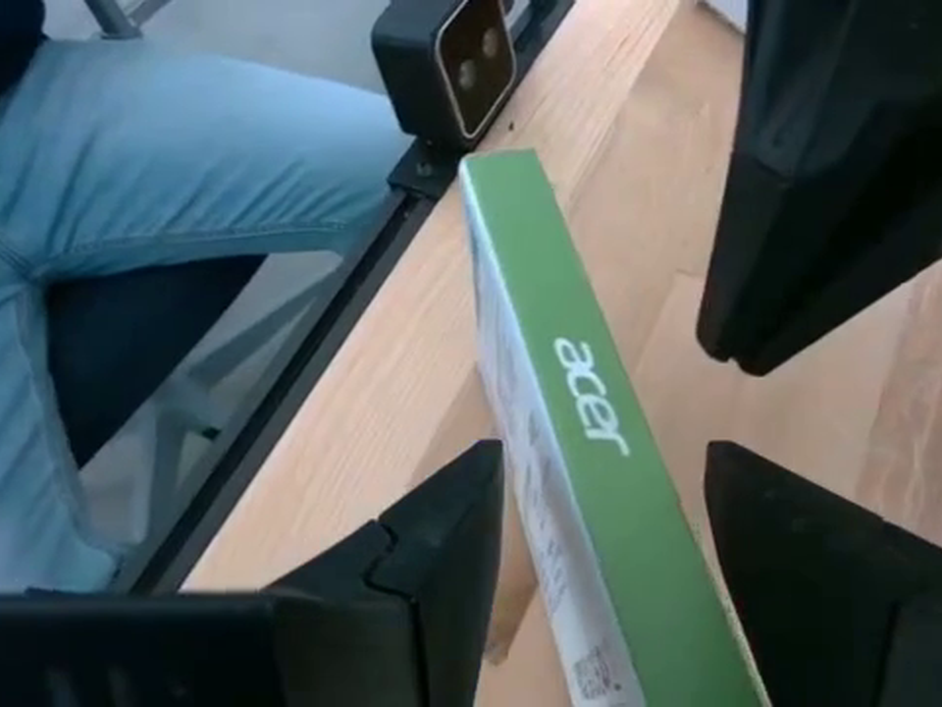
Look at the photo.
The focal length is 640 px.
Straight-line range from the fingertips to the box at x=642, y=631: 3 cm.
